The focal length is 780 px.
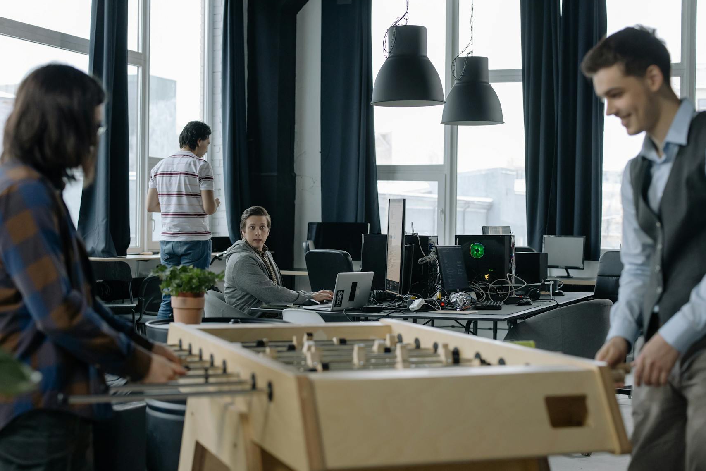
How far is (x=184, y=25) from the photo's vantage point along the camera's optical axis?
7.77 meters

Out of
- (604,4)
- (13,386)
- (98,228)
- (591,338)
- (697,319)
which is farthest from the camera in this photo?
(604,4)

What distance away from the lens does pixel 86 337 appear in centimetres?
136

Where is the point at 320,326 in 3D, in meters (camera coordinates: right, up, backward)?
(-0.09, -0.26, -2.19)

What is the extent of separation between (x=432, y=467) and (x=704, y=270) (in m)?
0.74

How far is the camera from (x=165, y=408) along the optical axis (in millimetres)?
2441

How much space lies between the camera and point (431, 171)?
8302 millimetres

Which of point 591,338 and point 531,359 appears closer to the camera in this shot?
point 531,359

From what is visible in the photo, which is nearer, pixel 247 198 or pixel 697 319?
pixel 697 319

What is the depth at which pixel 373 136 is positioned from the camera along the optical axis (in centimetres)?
814

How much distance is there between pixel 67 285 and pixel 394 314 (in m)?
2.69

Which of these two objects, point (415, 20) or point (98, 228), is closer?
point (98, 228)

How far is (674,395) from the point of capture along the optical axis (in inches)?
71.6

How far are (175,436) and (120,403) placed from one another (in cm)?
32

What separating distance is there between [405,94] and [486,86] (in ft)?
4.75

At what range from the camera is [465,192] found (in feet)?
27.0

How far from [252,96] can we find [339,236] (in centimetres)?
181

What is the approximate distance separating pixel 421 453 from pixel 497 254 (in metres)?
3.53

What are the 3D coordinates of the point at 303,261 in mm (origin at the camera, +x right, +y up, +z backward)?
(-540, -284, -8533)

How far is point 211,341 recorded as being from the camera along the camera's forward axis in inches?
71.2

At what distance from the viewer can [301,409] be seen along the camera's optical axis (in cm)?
127

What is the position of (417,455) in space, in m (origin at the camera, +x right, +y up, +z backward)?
(0.11, -0.37, -1.32)

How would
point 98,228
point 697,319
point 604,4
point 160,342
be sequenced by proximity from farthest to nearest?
1. point 604,4
2. point 98,228
3. point 160,342
4. point 697,319
